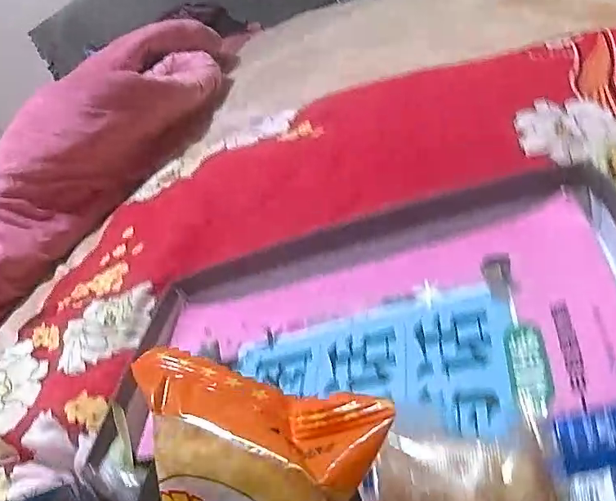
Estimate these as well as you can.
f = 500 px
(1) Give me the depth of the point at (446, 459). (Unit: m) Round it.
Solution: 0.13 metres
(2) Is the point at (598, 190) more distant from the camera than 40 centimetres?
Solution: No
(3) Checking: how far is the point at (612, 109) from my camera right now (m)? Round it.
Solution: 0.36 metres
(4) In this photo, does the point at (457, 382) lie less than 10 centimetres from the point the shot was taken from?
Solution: No
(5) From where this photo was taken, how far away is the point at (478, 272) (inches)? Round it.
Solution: 11 inches
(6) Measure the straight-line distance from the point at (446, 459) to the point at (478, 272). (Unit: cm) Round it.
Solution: 16 centimetres
